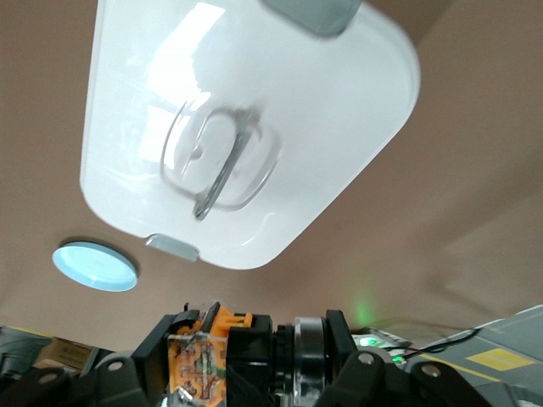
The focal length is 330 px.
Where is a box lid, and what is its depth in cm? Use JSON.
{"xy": [280, 110], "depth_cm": 26.0}
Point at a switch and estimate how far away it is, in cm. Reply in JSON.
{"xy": [212, 348], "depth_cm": 12.9}
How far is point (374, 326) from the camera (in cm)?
85.4
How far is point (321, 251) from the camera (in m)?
0.644
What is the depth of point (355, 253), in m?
0.638
